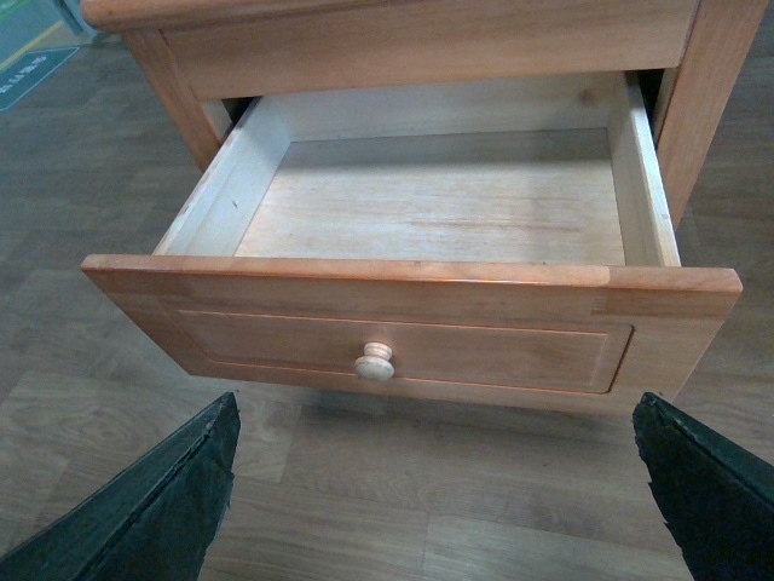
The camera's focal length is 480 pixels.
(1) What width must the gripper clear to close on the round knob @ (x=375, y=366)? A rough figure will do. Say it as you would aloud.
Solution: Twenty millimetres.
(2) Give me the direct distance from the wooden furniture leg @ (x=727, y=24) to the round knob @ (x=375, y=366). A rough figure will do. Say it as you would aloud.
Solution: Three hundred five millimetres.
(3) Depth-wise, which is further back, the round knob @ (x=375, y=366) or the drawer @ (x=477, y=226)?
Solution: The drawer.
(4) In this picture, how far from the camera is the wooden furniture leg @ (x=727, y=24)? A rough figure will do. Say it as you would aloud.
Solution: Two hundred ninety-eight millimetres.
